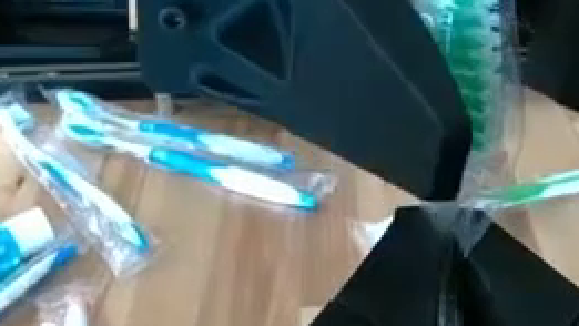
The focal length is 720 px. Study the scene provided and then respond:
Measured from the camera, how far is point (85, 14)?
0.527 feet

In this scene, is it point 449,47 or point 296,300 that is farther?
point 296,300

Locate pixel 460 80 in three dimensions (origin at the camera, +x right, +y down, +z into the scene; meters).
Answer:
(0.023, -0.011, 0.096)

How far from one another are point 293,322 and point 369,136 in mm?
289

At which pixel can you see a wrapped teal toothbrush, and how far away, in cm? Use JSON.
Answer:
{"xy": [464, 36], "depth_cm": 9.7}

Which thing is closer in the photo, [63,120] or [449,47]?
[449,47]

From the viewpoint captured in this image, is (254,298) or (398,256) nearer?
(398,256)

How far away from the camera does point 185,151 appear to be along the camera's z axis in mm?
477

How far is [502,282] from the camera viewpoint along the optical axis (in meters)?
0.079

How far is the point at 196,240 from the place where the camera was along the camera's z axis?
1.377 ft

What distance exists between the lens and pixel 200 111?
51.9 centimetres

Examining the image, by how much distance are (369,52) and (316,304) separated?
301 mm

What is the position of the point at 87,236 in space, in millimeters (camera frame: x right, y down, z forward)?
(-114, 41, 428)

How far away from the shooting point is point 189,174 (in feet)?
1.535

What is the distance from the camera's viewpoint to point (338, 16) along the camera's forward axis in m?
0.090

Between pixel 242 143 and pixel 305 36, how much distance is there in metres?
0.380

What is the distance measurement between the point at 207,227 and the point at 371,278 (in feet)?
1.154

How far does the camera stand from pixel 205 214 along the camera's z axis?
1.432 ft
